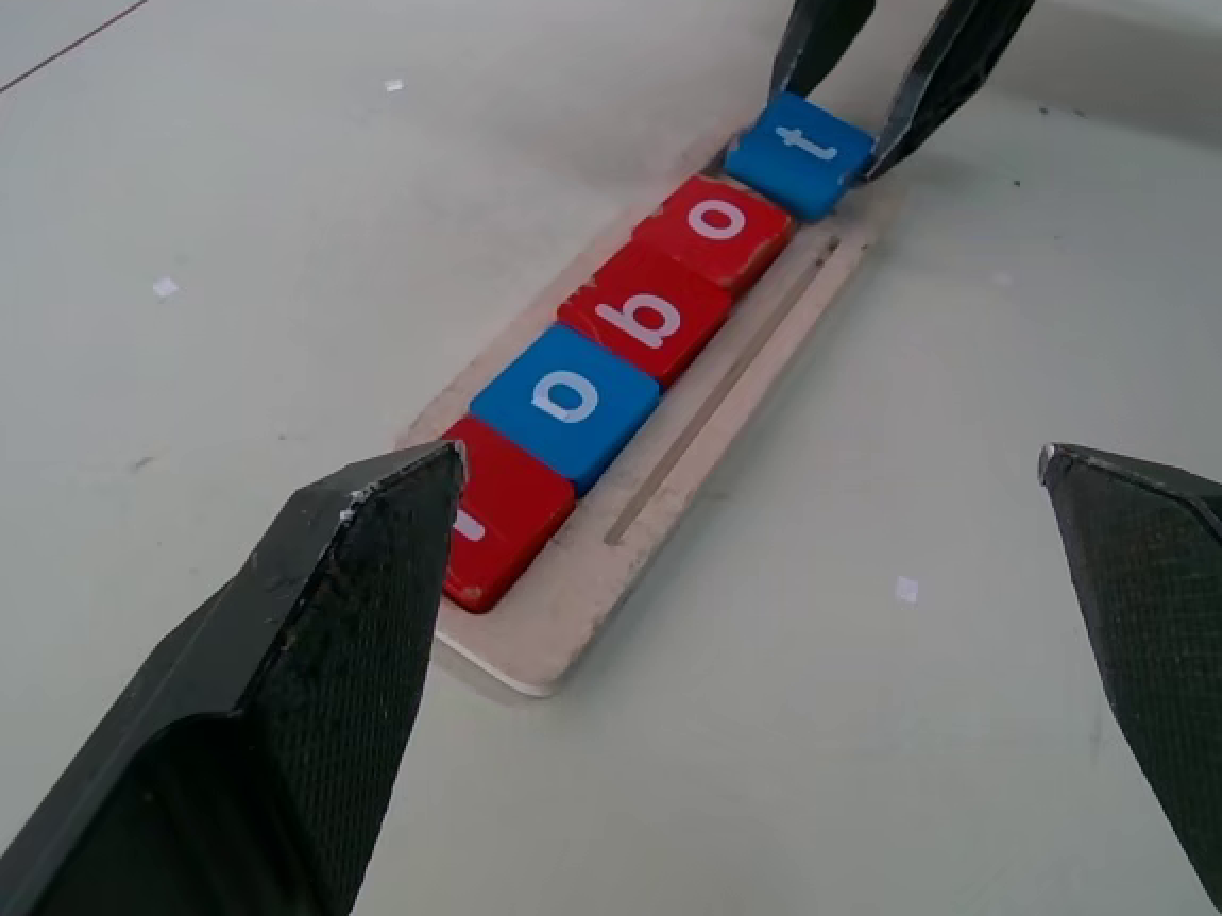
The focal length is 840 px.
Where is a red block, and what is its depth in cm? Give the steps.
Position in the image: (715, 226)
Edges: (666, 201), (773, 259)
Apparent size = √((773 - 666)² + (259 - 201)²) = 122 px
Physical size ≈ 3.3 cm
Depth = focal length × physical size / apparent size = 840 × 3.3 / 122 = 22.7 cm
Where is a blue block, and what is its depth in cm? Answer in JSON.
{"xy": [568, 400], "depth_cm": 18.8}
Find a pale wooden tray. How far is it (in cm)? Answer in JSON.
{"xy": [536, 634], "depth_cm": 16.3}
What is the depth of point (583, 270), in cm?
22.1
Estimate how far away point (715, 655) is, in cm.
16.3
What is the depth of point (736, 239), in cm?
21.7
